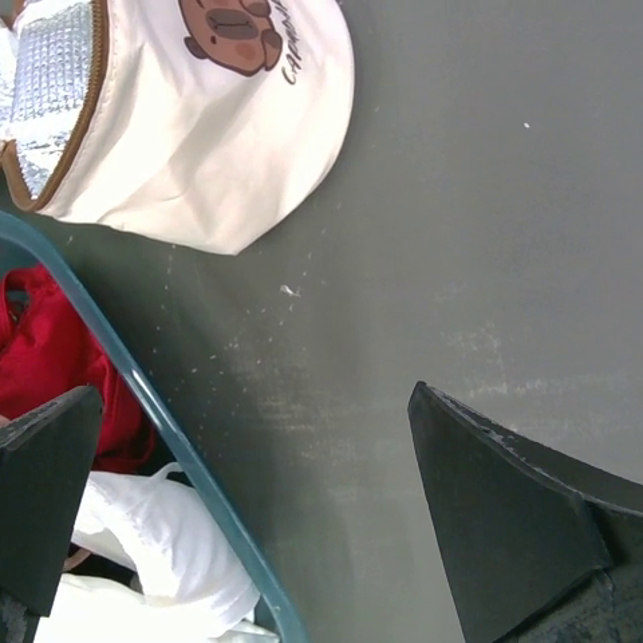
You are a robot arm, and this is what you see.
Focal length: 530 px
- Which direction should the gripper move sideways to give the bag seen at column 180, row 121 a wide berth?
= right
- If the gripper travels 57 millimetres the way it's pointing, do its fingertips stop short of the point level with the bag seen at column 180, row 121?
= yes
